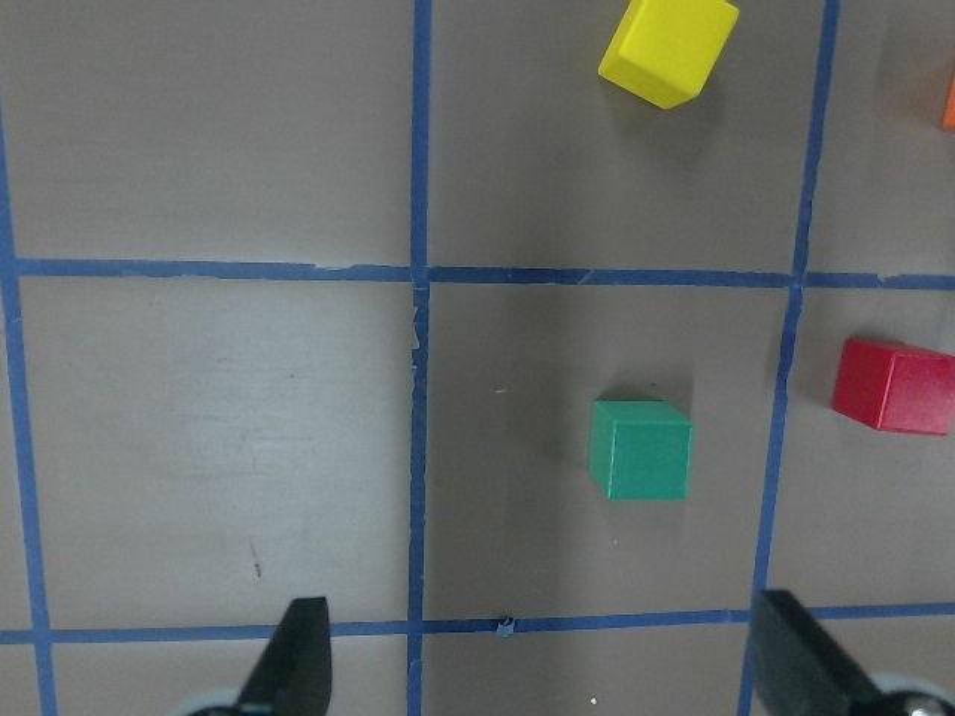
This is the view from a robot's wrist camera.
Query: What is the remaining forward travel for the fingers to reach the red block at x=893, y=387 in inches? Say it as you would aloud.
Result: Ten inches
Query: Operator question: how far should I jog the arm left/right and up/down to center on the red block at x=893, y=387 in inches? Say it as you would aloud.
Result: Nine inches right / one inch up
